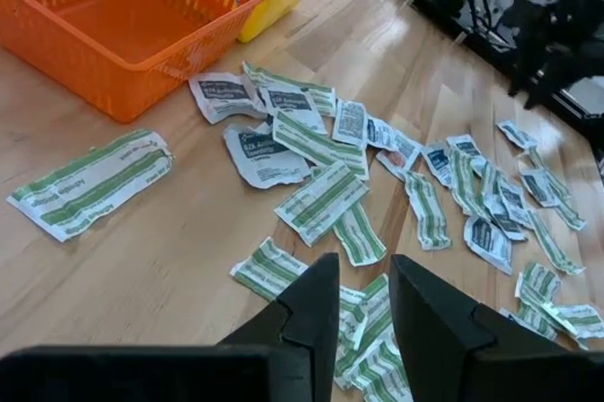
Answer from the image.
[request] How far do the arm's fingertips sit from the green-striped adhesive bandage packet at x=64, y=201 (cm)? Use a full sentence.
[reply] The straight-line distance between the gripper tips and the green-striped adhesive bandage packet at x=64, y=201 is 17.1 cm.
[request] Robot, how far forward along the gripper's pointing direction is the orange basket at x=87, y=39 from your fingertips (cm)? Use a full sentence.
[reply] Along where the gripper points, the separation between its tips and the orange basket is 10.2 cm.
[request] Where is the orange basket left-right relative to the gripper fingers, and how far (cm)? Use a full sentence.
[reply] The arm's lateral step to align the jaws with the orange basket is 12.9 cm left.
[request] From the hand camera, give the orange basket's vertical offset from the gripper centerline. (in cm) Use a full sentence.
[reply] From the hand camera's perspective, the orange basket is offset from the gripper centerline by 7.2 cm up.
